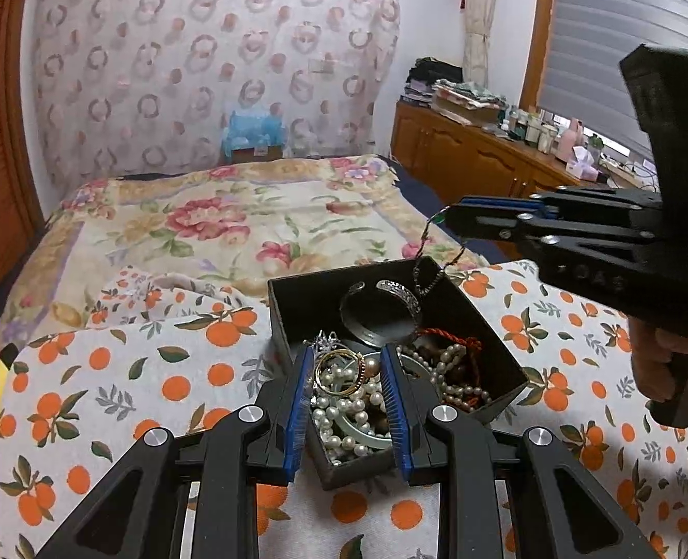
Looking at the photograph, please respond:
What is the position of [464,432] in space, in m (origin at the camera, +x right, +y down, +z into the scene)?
(0.031, 0.039, 0.070)

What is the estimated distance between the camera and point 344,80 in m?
1.72

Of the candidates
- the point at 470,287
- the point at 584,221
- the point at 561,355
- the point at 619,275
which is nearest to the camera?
the point at 619,275

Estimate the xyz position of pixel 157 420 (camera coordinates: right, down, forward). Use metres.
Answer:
(-0.124, 0.094, 0.170)

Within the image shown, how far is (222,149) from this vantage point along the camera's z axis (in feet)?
5.72

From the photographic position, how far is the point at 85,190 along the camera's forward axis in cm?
89.6

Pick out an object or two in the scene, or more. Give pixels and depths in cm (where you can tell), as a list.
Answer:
- orange-print cloth (142,388): 18.5 cm
- silver bangle (398,291)
- red cord (446,336)
- cluttered wooden cabinet (477,155): 147.4 cm
- black jewelry box (297,300): 21.8 cm
- floral blanket (245,223): 90.3 cm

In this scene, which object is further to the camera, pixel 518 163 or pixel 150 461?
pixel 518 163

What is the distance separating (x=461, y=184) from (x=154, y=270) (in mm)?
1558

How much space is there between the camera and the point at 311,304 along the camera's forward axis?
0.22 metres

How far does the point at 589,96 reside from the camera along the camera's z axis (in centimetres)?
111.8

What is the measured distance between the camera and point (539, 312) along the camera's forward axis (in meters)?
0.29

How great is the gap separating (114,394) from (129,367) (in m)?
0.03

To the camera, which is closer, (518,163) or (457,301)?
(457,301)

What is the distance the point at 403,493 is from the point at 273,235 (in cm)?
78.3

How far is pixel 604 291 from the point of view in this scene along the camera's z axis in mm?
86

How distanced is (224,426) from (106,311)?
25.61 inches

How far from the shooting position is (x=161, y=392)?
0.19 m
